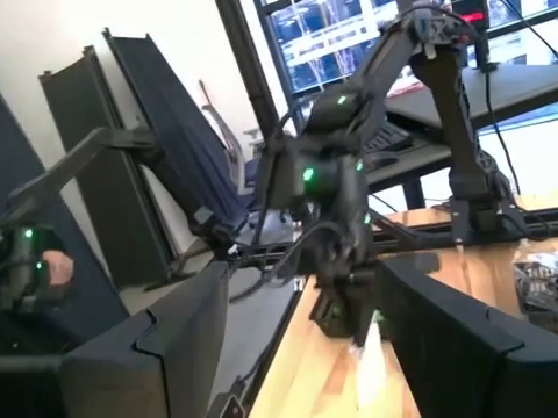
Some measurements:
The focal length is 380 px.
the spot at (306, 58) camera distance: 3.7 meters
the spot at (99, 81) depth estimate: 2.6 meters
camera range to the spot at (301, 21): 3.6 meters
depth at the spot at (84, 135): 2.7 meters
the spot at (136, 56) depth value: 2.8 meters
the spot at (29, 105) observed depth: 2.8 meters
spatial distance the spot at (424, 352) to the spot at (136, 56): 3.1 meters
